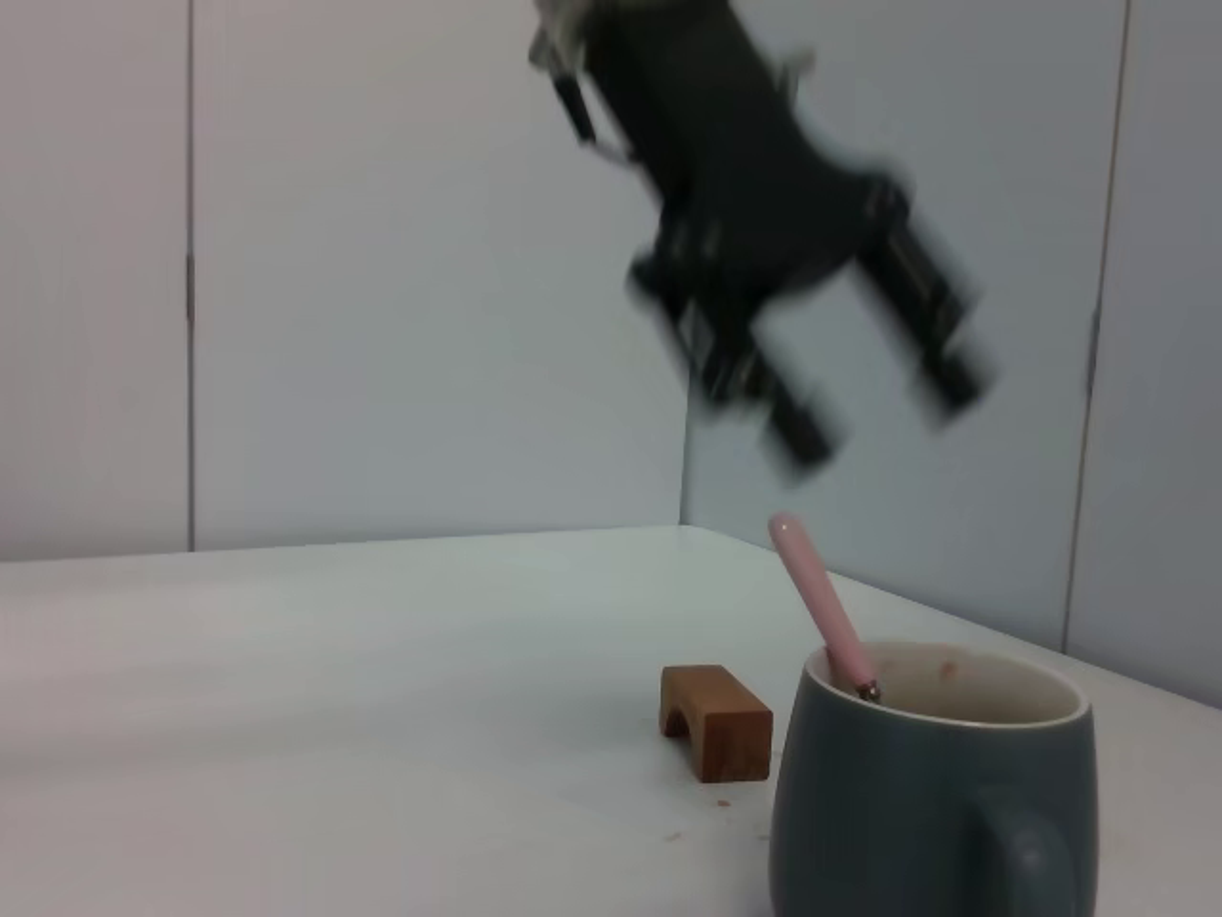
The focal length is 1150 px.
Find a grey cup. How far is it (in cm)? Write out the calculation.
Pixel: (934, 799)
Opposite edges: (779, 780), (1095, 780)
Size in the image = 1095 - 779 = 316 px
Actual size ≈ 8.2 cm
Distance from the camera = focal length × actual size / size in the image = 1150 × 8.2 / 316 = 29.8 cm
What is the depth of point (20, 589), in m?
0.690
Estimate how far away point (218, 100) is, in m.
0.799
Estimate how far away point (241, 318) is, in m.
0.829
